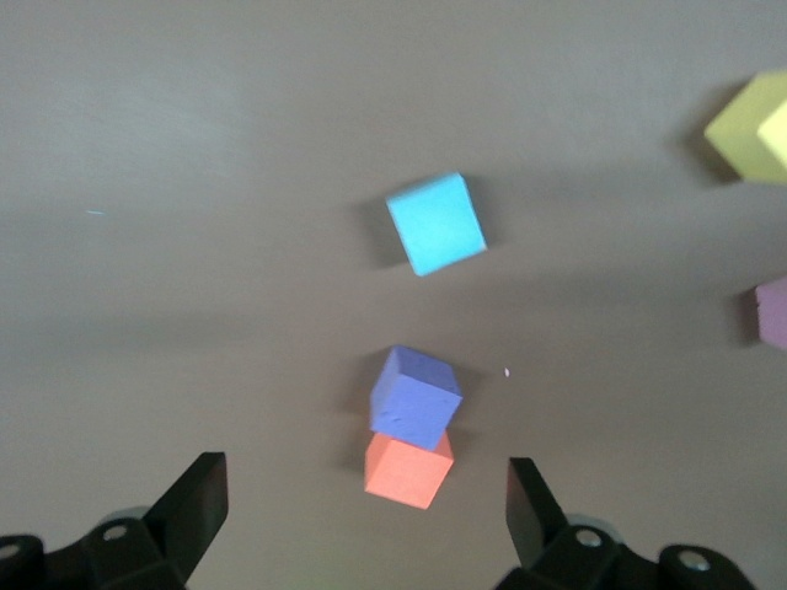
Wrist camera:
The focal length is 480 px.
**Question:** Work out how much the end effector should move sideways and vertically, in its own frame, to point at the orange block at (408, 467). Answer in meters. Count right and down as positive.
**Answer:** (0.020, 0.113)

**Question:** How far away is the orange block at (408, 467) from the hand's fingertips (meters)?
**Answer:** 0.283

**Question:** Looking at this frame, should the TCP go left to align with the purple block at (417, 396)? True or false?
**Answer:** False

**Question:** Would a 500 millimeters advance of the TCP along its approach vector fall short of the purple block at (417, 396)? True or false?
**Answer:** False

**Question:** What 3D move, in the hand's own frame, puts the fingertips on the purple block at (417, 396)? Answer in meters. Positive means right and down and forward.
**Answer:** (0.027, 0.041, 0.241)

